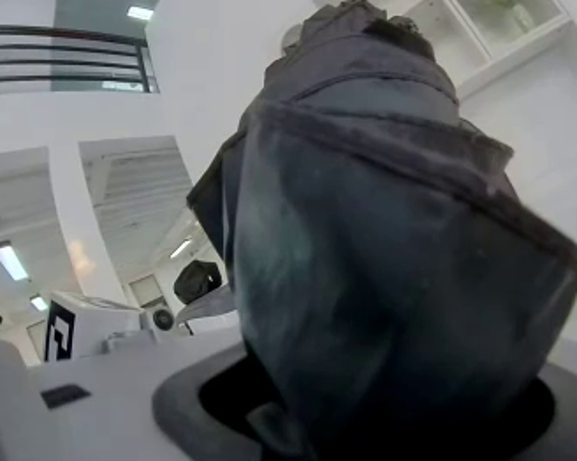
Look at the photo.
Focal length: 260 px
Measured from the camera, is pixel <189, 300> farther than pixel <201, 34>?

No

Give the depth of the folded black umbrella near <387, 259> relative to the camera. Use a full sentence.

The scene depth at the folded black umbrella near <387, 259> is 5 centimetres.

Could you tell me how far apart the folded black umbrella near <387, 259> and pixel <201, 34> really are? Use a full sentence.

The real-world distance between the folded black umbrella near <387, 259> and pixel <201, 34> is approximately 227 centimetres.

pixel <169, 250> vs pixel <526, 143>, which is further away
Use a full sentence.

In terms of distance to the camera, between pixel <169, 250> and pixel <526, 143> the larger belongs to pixel <169, 250>.

